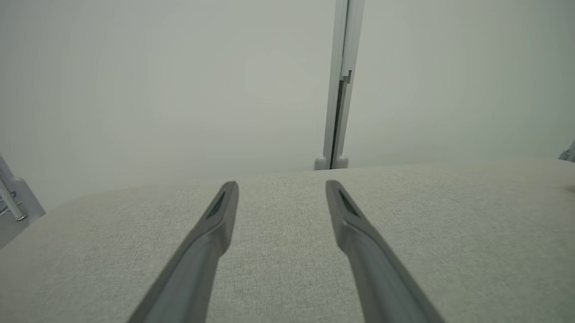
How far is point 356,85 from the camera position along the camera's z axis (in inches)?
25.64

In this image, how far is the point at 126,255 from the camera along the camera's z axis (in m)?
0.232

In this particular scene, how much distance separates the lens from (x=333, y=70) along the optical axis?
626mm

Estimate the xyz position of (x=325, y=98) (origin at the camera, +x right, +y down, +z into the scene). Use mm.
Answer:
(107, -217, 663)

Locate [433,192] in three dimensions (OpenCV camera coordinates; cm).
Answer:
(22.2, 3.4, 33.4)

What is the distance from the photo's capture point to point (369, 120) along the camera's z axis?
27.95 inches

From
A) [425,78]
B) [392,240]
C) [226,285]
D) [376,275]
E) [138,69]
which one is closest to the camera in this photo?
[376,275]

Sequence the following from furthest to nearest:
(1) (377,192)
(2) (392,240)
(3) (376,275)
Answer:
(1) (377,192) → (2) (392,240) → (3) (376,275)

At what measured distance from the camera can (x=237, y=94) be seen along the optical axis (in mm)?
625

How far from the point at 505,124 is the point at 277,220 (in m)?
0.973

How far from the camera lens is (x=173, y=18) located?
518mm

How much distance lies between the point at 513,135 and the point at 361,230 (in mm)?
1109

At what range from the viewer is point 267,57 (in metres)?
0.588

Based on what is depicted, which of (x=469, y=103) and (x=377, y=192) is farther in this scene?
(x=469, y=103)

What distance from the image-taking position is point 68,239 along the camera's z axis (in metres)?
0.259

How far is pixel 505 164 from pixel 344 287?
486 millimetres

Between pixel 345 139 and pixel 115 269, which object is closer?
pixel 115 269

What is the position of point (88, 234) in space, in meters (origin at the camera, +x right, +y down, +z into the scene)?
(-0.256, 0.082, 0.266)

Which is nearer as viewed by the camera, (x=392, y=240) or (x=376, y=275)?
(x=376, y=275)

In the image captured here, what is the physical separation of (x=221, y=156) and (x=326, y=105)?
0.370 meters

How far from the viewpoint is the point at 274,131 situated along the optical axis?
0.691m

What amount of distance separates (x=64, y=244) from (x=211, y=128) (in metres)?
0.466

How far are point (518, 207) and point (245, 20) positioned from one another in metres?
0.660
